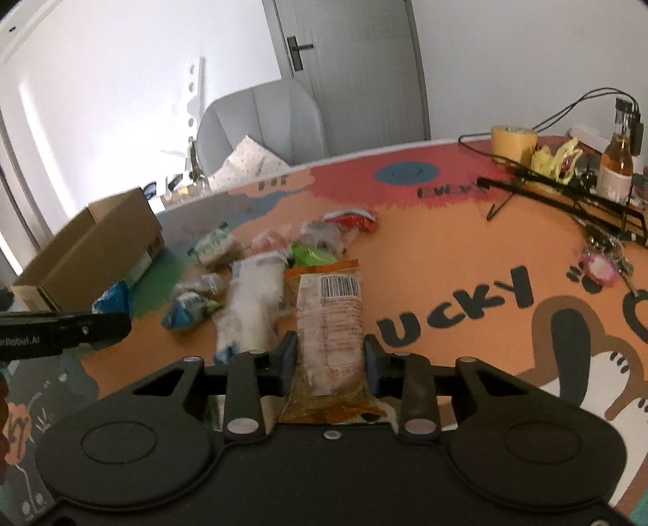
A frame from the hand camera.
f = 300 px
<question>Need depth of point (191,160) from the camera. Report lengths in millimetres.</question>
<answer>around 1611 mm</answer>
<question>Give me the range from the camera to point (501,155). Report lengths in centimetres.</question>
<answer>around 38.1 cm</answer>
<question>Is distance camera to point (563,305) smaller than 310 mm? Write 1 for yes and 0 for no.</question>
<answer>1</answer>
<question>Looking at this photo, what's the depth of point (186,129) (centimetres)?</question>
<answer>around 160.8 cm</answer>
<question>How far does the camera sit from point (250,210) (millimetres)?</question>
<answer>around 425 mm</answer>
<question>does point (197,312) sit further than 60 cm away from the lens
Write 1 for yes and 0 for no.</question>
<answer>0</answer>
